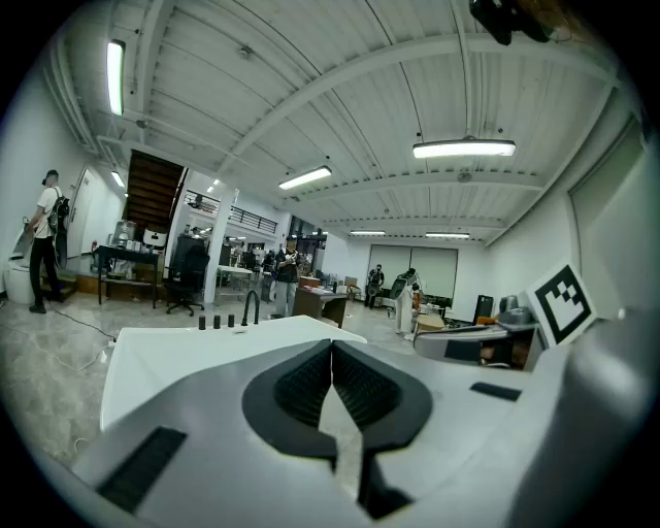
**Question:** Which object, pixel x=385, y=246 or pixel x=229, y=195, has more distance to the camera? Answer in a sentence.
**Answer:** Of pixel x=385, y=246 and pixel x=229, y=195, the more remote from the camera is pixel x=385, y=246.

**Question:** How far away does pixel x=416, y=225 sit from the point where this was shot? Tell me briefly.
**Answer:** Along the camera's viewing axis, pixel x=416, y=225 is 393 centimetres out.

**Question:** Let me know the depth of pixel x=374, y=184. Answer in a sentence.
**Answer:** The estimated depth of pixel x=374, y=184 from the camera is 267 centimetres.

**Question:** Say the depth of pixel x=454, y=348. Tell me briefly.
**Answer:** The depth at pixel x=454, y=348 is 12 centimetres.

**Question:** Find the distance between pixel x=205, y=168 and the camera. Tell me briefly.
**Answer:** The camera sees pixel x=205, y=168 at a depth of 239 centimetres.

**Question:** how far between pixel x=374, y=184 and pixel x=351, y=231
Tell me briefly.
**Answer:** The 3D distance between pixel x=374, y=184 and pixel x=351, y=231 comes to 261 centimetres.

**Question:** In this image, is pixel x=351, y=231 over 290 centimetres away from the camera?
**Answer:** Yes

